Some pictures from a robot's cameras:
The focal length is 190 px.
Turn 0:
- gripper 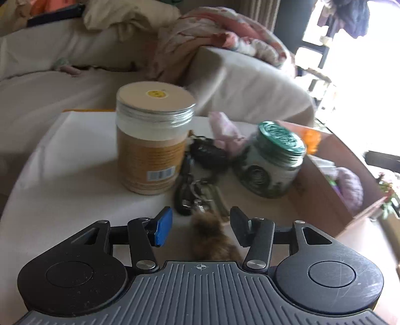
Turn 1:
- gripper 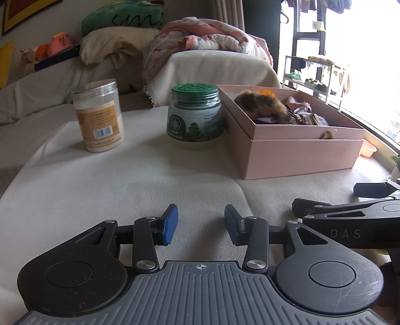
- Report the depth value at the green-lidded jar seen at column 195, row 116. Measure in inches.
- 9.2 inches
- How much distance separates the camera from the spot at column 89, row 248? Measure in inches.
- 2.5 inches
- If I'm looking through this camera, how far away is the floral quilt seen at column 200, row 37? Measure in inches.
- 20.4 inches
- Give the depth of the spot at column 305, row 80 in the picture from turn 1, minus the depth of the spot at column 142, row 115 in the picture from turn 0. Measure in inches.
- 68.7 inches
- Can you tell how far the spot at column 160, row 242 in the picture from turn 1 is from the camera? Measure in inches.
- 3.6 inches
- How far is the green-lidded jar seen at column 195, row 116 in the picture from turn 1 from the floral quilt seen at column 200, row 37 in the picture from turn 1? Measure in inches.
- 18.0 inches
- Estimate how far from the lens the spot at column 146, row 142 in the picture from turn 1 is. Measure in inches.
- 11.1 inches
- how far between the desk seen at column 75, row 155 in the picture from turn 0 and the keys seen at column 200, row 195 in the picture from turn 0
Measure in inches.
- 6.8 inches
